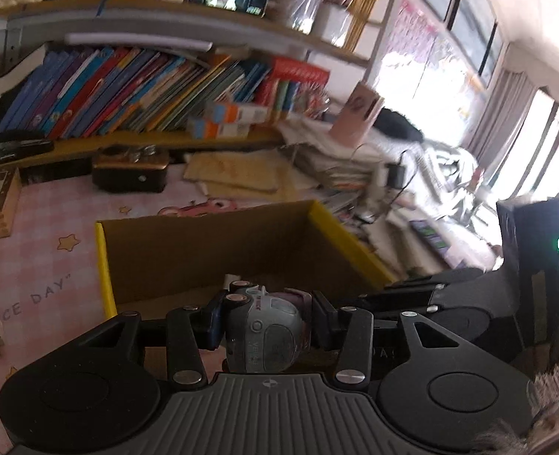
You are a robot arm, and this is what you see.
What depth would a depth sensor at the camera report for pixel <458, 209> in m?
It's 1.914 meters away.

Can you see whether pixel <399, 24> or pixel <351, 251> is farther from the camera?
The farther one is pixel <399, 24>.

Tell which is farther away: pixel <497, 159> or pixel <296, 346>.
I'd go with pixel <497, 159>.

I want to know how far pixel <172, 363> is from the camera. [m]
The depth is 0.063 meters.

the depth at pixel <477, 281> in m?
I'd estimate 0.156 meters.

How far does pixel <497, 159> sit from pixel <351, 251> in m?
approx 3.654 meters

